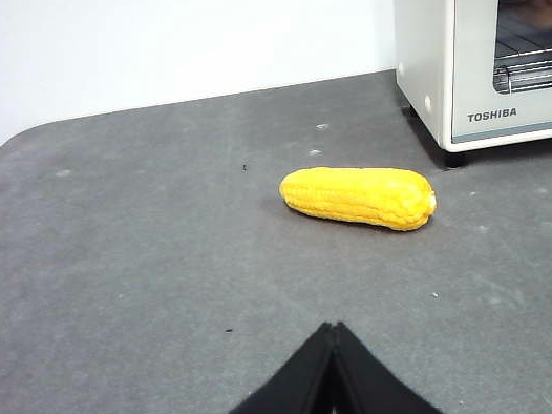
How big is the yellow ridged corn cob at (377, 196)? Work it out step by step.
Real size ≈ 13.0 cm
Opposite edges: (280, 184), (436, 204)
Size in the image = √((436 − 280)² + (204 − 184)²) = 157 px
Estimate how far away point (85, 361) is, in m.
0.289
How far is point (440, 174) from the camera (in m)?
0.432
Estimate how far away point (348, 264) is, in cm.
33.9
